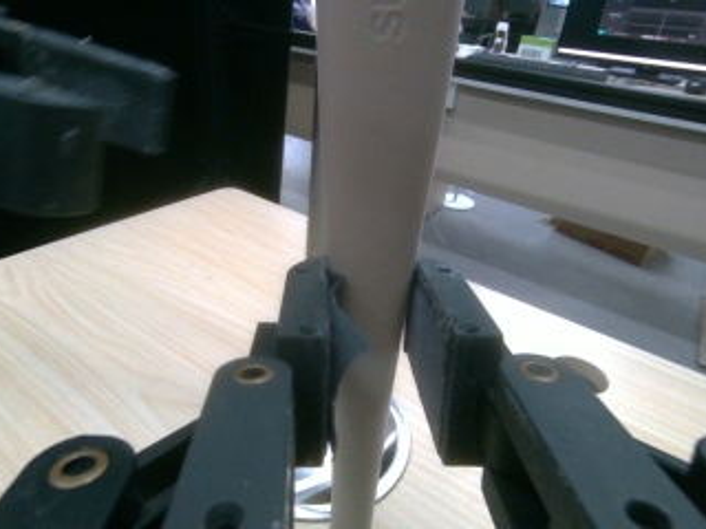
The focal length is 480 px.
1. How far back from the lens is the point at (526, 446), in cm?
6.2
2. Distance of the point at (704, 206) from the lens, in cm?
135.1
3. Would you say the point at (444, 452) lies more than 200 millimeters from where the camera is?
no
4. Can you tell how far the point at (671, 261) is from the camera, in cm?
210.9
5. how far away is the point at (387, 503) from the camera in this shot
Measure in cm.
31.3
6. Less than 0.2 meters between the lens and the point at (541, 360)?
yes
